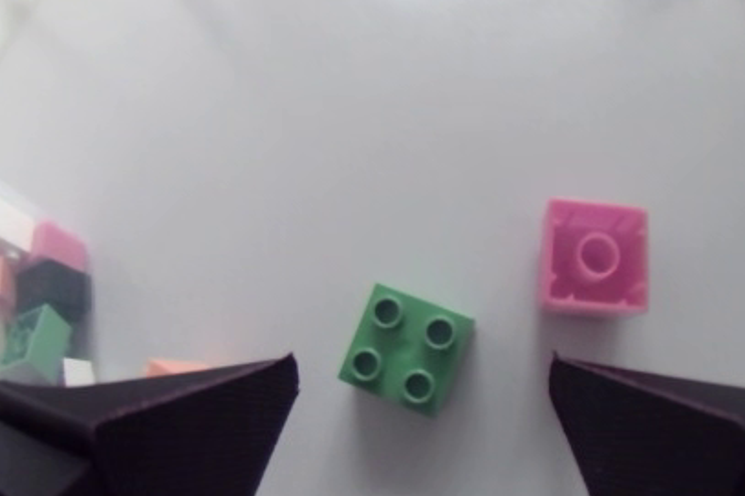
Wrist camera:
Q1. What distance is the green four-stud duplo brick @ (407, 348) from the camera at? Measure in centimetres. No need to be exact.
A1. Approx. 12 centimetres.

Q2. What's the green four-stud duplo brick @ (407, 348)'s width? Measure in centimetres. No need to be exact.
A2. Approx. 3 centimetres.

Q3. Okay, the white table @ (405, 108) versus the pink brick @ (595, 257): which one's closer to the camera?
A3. The pink brick.

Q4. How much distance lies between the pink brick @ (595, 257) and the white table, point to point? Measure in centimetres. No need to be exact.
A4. Approx. 9 centimetres.

